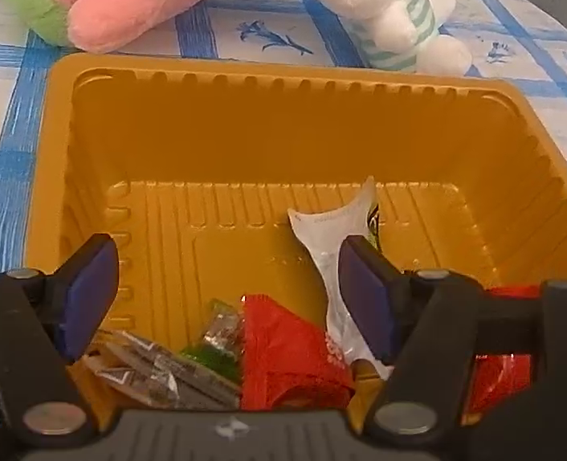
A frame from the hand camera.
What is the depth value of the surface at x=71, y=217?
226 millimeters.

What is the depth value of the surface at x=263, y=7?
490 millimeters.

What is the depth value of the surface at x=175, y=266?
289 millimeters.

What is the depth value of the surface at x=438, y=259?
331 millimeters.

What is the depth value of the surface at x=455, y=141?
349 millimeters.

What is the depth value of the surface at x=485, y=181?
350 millimeters.

